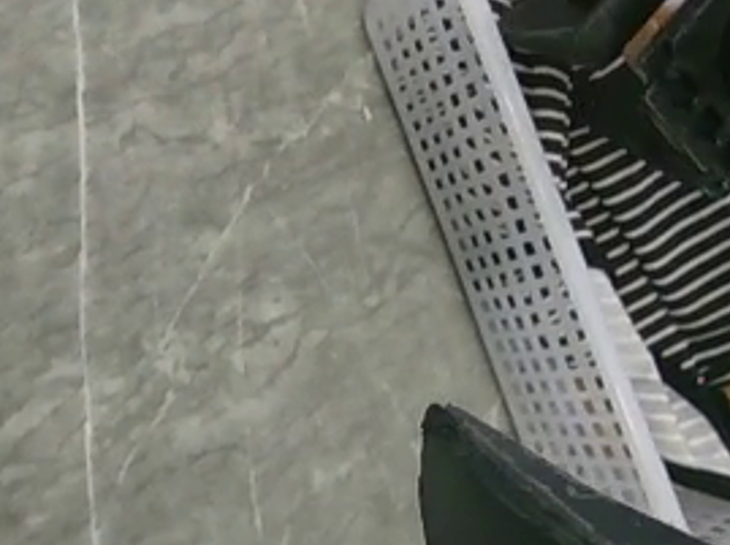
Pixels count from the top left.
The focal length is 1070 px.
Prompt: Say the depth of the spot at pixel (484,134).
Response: That's 47.9 cm.

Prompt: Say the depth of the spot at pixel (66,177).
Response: That's 43.3 cm.

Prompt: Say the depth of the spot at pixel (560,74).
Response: That's 49.5 cm.

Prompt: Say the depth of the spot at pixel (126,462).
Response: That's 42.2 cm.

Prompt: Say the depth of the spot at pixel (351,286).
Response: That's 51.2 cm.

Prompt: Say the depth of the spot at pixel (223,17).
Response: That's 50.1 cm.

